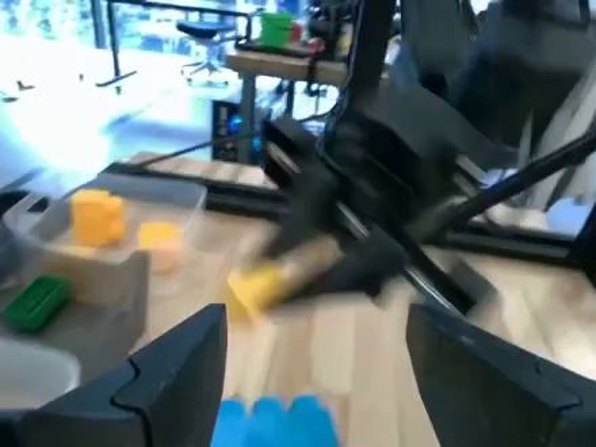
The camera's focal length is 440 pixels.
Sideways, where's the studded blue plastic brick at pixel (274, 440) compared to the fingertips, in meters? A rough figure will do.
Left 0.02 m
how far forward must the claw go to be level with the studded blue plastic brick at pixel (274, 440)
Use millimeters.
162 mm
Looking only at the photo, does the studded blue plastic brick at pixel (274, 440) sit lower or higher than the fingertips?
Lower
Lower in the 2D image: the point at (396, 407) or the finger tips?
The point at (396, 407)
